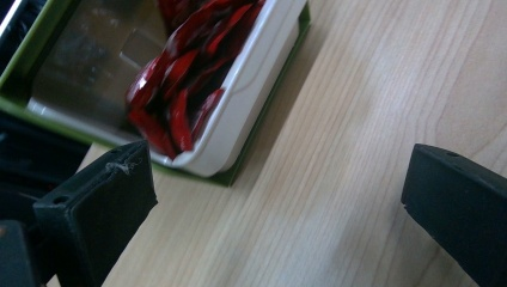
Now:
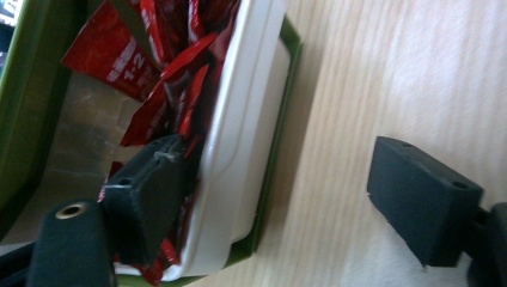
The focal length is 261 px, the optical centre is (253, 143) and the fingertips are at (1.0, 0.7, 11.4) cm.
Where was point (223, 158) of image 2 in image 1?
[244, 80]
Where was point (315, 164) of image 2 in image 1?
[301, 118]
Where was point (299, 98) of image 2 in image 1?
[298, 67]
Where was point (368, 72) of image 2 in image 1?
[360, 54]
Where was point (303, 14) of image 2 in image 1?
[316, 3]
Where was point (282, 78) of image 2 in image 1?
[289, 46]
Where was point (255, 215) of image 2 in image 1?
[239, 153]
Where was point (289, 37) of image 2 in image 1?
[303, 16]
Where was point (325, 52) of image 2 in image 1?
[329, 34]
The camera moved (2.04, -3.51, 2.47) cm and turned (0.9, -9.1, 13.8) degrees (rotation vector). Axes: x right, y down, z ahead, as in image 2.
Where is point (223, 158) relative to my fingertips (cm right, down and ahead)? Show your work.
In image 1: (244, 80)
Lens distortion: small
Corrected for the turn = (244, 80) rotated by (-0.9, 9.1, -13.8) degrees = (271, 83)
Shift in y = 83 - 158 = -75 px
Pixels from centre = 83 - 143 = -60 px
Depth = (focal length · move down - pixels from centre · move ahead) / shift = (261 · (-3.51) - (-60) · 2.47) / (-75) = (-916.11 - (-148.2)) / (-75) = -767.91 / (-75) = 10.2 cm
Right of the camera = (x - centre x) · depth / focal length = (223 - 253) · 10.2 / 261 = -1.2 cm
Down from the camera = (y - centre y) · depth / focal length = (158 - 143) · 10.2 / 261 = 0.6 cm
From the fingertips = (right, down, depth) - fingertips = (-1.2, 0.6, 10.2) - (1.0, 0.7, 11.4) = (-2.2, -0.1, -1.2) cm
Would closing now pinch that exact spot? maybe
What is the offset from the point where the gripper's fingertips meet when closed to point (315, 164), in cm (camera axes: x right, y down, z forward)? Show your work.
In image 1: (301, 118)
Lens distortion: small
Corrected for the turn = (301, 118) rotated by (-0.9, 9.1, -13.8) degrees = (338, 105)
Shift in y = 105 - 164 = -59 px
Pixels from centre = 105 - 143 = -38 px
Depth = (focal length · move down - pixels from centre · move ahead) / shift = (261 · (-3.51) - (-38) · 2.47) / (-59) = (-916.11 - (-93.86)) / (-59) = -822.25 / (-59) = 13.9 cm
Right of the camera = (x - centre x) · depth / focal length = (315 - 253) · 13.9 / 261 = 3.3 cm
Down from the camera = (y - centre y) · depth / focal length = (164 - 143) · 13.9 / 261 = 1.1 cm
From the fingertips = (right, down, depth) - fingertips = (3.3, 1.1, 13.9) - (1.0, 0.7, 11.4) = (2.3, 0.4, 2.5) cm
Would closing now pinch that exact spot? no
